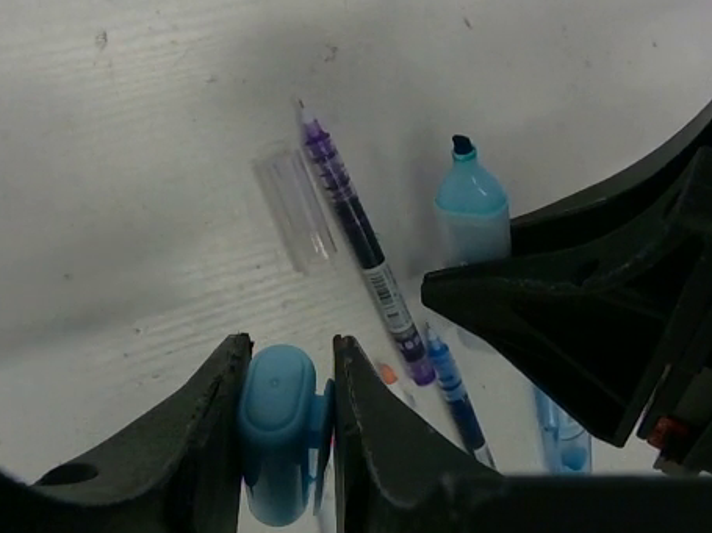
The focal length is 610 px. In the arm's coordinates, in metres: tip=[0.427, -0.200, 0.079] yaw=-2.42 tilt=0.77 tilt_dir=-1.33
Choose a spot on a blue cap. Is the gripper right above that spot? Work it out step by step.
Blue cap: pixel (284, 421)
Spot straight below the gripper: (227, 280)
Gap right in the picture: about -0.018 m (as if seen from straight overhead; perspective puts the point's pixel right of the landing spot)
Gap up in the picture: about -0.002 m
Picture right, in the arm's axes = (cos(yaw), sin(yaw)) = (cos(-2.42), sin(-2.42)) = (-0.751, -0.661)
Picture up, in the arm's axes = (-sin(yaw), cos(yaw)) = (0.661, -0.751)
Move = gap right * picture right + gap up * picture up = -0.018 * (-0.751, -0.661) + (-0.002) * (0.661, -0.751) = (0.012, 0.013) m
Target = tip + move = (0.427, -0.200) + (0.012, 0.013) = (0.439, -0.187) m
Length of the move = sqrt(0.012^2 + 0.013^2) = 0.018 m
Lined up (within 0.02 m)? 0.018 < 0.02, so yes
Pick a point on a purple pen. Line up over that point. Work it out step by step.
Purple pen: pixel (318, 144)
Spot straight below the gripper: (227, 280)
Gap right in the picture: about 0.030 m
Gap up in the picture: about 0.045 m
Picture right, in the arm's axes = (cos(yaw), sin(yaw)) = (cos(-2.42), sin(-2.42)) = (-0.751, -0.661)
Picture up, in the arm's axes = (-sin(yaw), cos(yaw)) = (0.661, -0.751)
Move = gap right * picture right + gap up * picture up = 0.030 * (-0.751, -0.661) + 0.045 * (0.661, -0.751) = (0.007, -0.054) m
Target = tip + move = (0.427, -0.200) + (0.007, -0.054) = (0.434, -0.254) m
Length of the move = sqrt(0.007^2 + (-0.054)^2) = 0.054 m
Lined up to begin with (within 0.02 m)? 0.054 >= 0.02, so no
